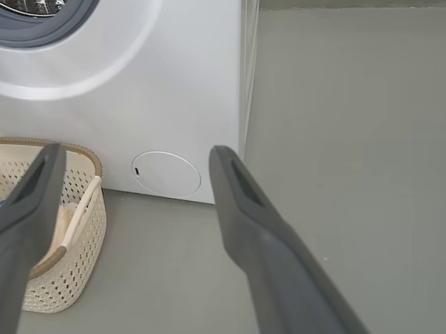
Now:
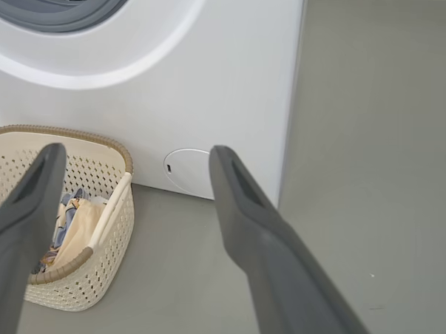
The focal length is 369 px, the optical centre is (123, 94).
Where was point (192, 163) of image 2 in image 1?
[159, 165]
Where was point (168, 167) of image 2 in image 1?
[136, 170]
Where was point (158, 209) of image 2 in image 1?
[129, 211]
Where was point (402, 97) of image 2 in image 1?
[348, 98]
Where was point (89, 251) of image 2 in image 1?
[63, 250]
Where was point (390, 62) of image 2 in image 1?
[337, 66]
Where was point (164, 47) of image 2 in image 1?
[125, 58]
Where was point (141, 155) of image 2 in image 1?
[110, 160]
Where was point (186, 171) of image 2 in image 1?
[154, 174]
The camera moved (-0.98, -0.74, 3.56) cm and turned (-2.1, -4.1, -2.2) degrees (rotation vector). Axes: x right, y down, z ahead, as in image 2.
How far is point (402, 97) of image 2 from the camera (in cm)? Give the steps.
In image 1: (348, 98)
Lens distortion: too large to triangulate
Depth: about 64.9 cm
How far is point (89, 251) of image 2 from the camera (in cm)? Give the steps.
In image 1: (63, 250)
Lens distortion: small
Corrected for the turn = (63, 250) rotated by (2.1, 4.1, 2.2) degrees = (85, 231)
Parallax in y = 231 - 251 = -20 px
Pixels from centre = 231 - 94 = 137 px
Depth = (focal length * move down - pixels from centre * move ahead) / parallax = (369 * (-0.74) - 137 * 3.56) / (-20) = (-273.06 - 487.72) / (-20) = -760.78 / (-20) = 38.0 cm
